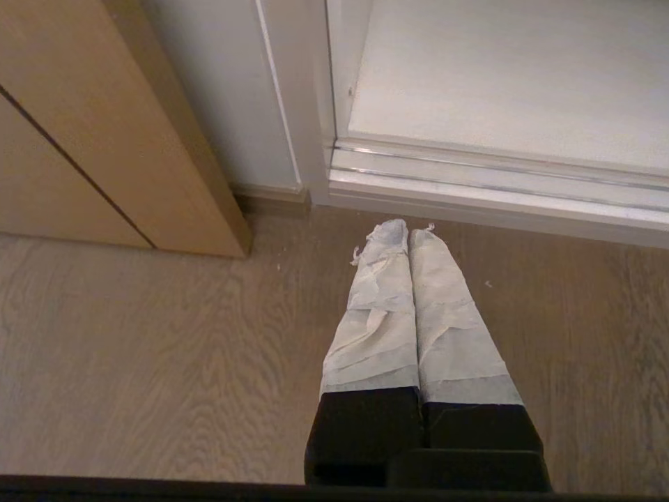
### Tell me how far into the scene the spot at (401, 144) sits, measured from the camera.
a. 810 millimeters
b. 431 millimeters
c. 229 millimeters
a. 810 millimeters

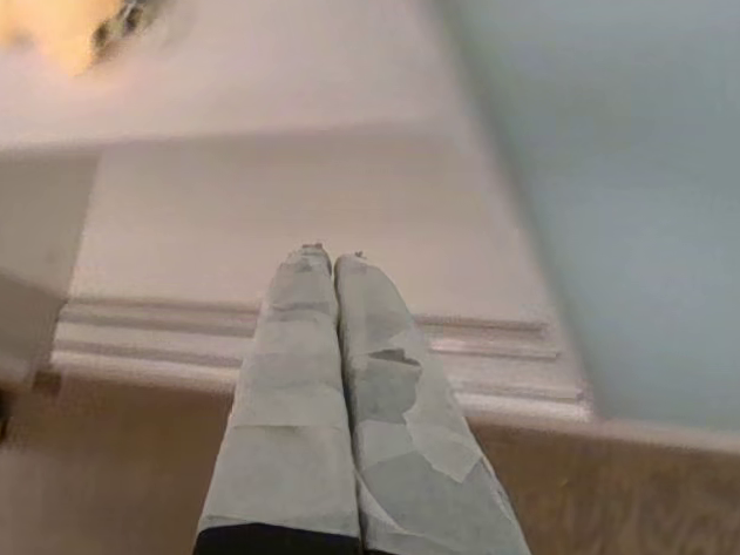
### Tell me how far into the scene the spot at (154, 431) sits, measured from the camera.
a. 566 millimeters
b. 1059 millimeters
b. 1059 millimeters

